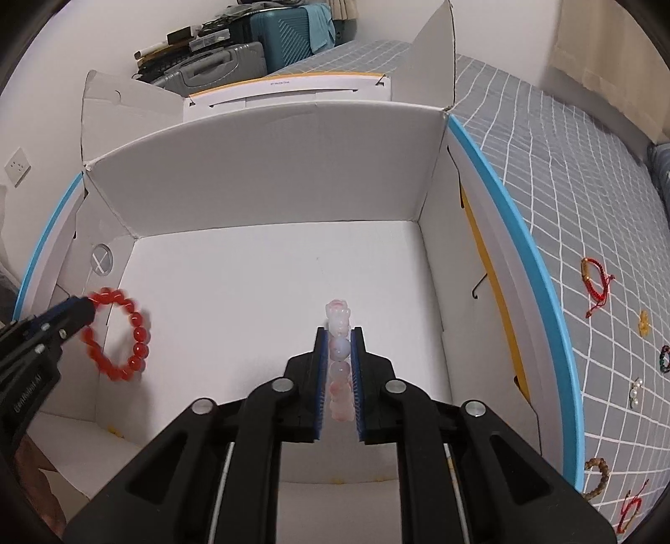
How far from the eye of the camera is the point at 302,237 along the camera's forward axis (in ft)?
0.77

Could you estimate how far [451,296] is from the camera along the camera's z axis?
172 mm

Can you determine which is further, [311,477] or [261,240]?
[261,240]

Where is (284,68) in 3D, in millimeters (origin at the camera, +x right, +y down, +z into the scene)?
(-190, -671, 636)

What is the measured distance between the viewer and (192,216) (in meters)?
0.22

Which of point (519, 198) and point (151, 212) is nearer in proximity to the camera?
point (151, 212)

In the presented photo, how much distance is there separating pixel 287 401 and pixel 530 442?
103 millimetres

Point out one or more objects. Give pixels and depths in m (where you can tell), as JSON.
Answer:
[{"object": "grey checked bedspread", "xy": [545, 176], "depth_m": 0.336}, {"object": "small yellow charm", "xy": [644, 322]}, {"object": "pale pink bead bracelet", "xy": [338, 364]}, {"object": "dark ring", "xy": [664, 362]}, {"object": "white cardboard box", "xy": [260, 176], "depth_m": 0.193}, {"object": "red cord bracelet", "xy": [597, 285]}]

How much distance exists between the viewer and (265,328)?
0.625ft

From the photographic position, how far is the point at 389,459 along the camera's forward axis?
141mm

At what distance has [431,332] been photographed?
0.620ft

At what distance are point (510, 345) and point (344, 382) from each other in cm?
8.3

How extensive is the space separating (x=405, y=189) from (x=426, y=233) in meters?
0.04

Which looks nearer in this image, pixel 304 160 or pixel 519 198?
pixel 304 160

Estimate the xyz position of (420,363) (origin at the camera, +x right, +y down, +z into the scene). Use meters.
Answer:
(0.058, 0.068, 0.177)

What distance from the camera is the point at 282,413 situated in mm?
66

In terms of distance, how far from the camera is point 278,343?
0.605 feet

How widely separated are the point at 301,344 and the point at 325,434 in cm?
6.9
